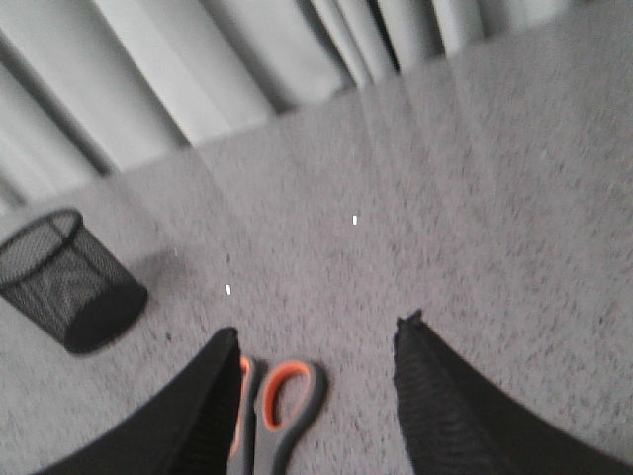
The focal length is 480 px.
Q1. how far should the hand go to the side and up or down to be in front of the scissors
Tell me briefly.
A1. Translate 3.0 centimetres left and 13.6 centimetres down.

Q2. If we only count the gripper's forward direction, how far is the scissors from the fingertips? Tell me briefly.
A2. The scissors is 11.5 centimetres ahead.

